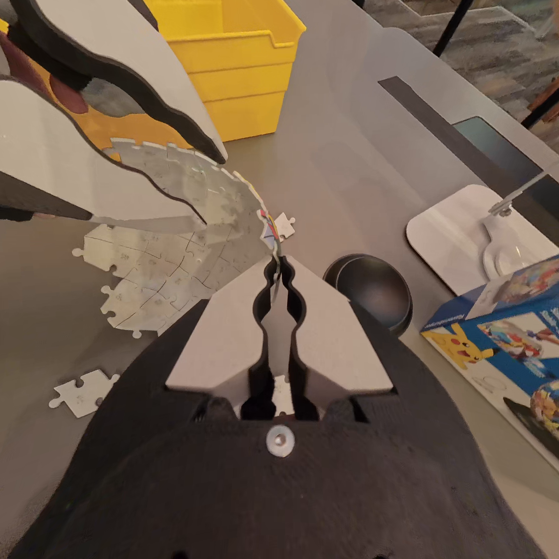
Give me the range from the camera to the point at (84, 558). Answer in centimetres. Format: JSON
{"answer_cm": 3.6}

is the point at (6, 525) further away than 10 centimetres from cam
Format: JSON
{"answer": true}

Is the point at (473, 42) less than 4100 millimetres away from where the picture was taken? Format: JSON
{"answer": true}

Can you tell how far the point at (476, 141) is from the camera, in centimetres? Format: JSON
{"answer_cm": 35.6}

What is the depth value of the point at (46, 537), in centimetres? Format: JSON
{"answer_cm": 4.0}

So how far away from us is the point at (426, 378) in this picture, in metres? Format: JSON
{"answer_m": 0.067}

